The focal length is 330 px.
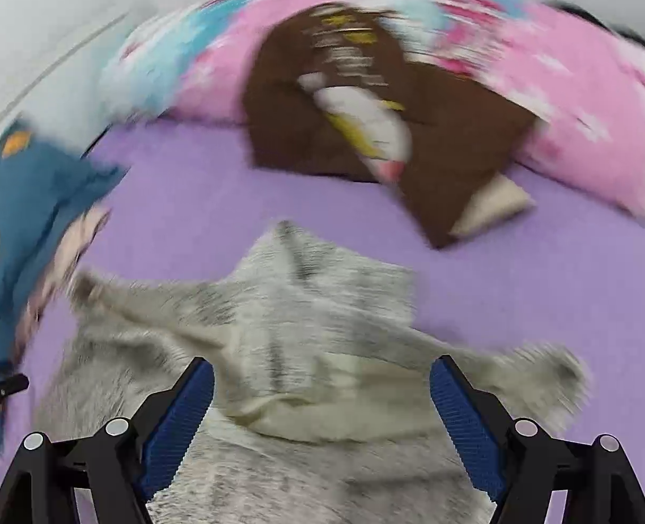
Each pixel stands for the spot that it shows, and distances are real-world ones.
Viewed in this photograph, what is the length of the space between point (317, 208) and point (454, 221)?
0.582 feet

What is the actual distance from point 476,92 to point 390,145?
0.138 metres

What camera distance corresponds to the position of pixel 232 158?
52.8cm

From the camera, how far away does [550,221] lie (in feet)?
1.073

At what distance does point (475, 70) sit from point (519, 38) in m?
0.117

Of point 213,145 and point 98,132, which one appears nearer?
point 213,145

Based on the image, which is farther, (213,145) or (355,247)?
(213,145)

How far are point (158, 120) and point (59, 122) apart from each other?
34.5 cm

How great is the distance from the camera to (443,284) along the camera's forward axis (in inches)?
12.68

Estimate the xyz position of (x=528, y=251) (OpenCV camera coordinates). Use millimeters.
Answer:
(235, -13, 316)

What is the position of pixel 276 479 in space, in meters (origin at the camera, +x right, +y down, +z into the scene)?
(-0.041, 0.193, 0.238)

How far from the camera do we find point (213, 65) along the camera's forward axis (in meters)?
0.493

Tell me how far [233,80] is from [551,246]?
1.790ft

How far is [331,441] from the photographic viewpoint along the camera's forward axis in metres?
0.237

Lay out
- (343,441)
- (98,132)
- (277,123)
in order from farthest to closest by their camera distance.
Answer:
(98,132)
(277,123)
(343,441)

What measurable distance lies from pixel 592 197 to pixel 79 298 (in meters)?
0.680

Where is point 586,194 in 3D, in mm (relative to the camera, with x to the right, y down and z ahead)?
(368, -97, 332)

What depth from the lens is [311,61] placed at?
0.386 m

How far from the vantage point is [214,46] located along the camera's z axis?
0.497 m

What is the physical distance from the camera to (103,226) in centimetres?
52.1

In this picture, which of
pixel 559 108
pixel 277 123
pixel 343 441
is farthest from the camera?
pixel 277 123

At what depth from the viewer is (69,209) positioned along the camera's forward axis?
1.586 ft
